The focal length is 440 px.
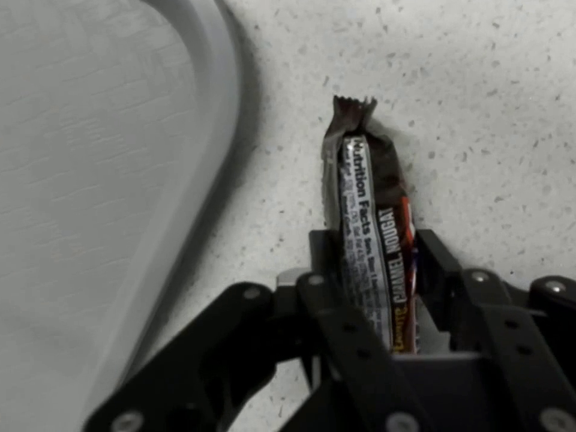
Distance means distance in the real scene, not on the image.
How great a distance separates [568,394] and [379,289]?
78mm

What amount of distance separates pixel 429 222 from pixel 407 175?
2.1 cm

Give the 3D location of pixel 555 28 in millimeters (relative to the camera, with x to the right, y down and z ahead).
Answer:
(95, -67, 154)

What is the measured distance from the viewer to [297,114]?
0.169 meters

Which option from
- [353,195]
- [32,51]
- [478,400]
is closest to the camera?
[478,400]

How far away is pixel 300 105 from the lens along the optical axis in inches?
6.63

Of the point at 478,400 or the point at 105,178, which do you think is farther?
the point at 105,178

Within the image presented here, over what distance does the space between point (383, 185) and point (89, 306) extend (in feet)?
0.446

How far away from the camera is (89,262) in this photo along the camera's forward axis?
0.618 feet

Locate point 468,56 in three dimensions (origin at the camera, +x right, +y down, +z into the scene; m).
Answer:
(0.066, -0.058, 0.159)

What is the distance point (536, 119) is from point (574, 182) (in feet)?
0.093

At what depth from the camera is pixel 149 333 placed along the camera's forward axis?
7.55 inches

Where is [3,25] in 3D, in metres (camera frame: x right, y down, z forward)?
(-0.111, -0.075, 0.172)

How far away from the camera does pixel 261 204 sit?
17.8cm

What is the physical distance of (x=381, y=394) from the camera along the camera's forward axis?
0.075 m

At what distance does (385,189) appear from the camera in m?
0.151

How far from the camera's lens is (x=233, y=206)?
0.588 ft

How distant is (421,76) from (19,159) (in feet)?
0.540

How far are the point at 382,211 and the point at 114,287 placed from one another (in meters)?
0.119

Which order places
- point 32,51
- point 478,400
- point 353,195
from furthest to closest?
point 32,51, point 353,195, point 478,400

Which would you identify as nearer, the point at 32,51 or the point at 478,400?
the point at 478,400

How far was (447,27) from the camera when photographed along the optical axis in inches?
6.20
